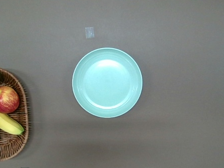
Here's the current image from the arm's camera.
Prompt: Compared to 40 cm, is the mint-green plate @ (107, 82) wider? Format: JSON
Response: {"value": false}

Prompt: For this image, determine the depth of the mint-green plate @ (107, 82). (in centimetres) Format: JSON
Response: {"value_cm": 56.8}

